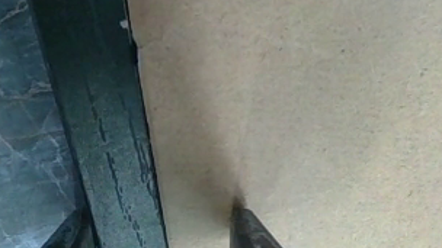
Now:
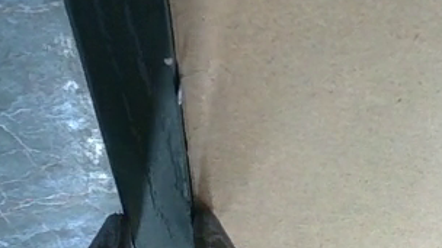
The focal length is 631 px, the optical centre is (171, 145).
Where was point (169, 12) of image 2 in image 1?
moved
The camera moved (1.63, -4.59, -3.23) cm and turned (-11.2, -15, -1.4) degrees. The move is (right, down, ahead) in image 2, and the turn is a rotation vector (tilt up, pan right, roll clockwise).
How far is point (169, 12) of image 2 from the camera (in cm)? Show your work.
Same point in image 1: it moved, so can't triangulate
Depth by eye ~ 10.8 cm
